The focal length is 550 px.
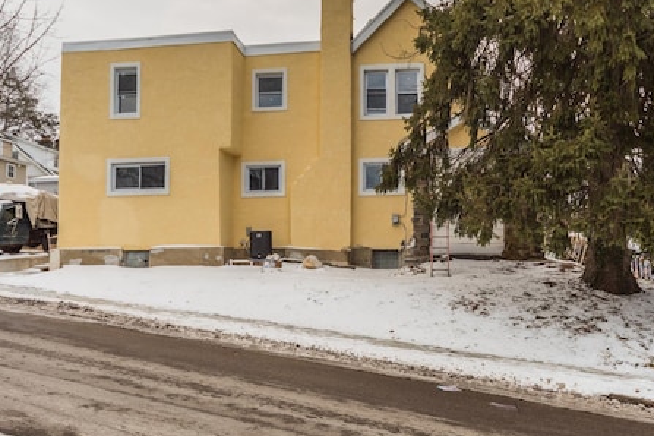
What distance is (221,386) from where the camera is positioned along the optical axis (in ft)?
20.4

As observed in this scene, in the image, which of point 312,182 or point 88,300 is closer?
point 88,300

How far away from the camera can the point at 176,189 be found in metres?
15.6

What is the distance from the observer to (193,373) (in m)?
6.68

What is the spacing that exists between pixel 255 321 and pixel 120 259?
724cm

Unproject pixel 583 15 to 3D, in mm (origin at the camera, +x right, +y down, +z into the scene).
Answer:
(3213, -2549, 6780)

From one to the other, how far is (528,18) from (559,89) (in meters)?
1.60

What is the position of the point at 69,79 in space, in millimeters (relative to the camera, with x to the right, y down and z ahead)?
(-7677, -4125, 15904)

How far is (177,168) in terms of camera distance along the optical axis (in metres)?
15.6

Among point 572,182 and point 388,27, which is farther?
point 388,27

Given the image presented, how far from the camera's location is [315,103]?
53.4 ft

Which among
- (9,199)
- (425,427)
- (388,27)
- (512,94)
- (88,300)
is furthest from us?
(9,199)

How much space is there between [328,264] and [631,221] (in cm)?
924

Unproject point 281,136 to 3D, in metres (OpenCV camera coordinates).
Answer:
(-1.38, -2.48, 16.47)

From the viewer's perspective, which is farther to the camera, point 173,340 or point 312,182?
point 312,182

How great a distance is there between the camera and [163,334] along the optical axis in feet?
29.5

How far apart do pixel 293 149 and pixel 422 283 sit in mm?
6197

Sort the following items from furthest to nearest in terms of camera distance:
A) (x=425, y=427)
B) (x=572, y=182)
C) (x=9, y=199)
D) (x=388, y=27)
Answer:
(x=9, y=199) > (x=388, y=27) > (x=572, y=182) > (x=425, y=427)

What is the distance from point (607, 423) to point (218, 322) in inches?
253

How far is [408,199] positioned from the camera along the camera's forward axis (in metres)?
15.7

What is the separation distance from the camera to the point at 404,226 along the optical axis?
1571cm

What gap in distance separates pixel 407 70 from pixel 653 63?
8688 mm

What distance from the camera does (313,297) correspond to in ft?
37.7
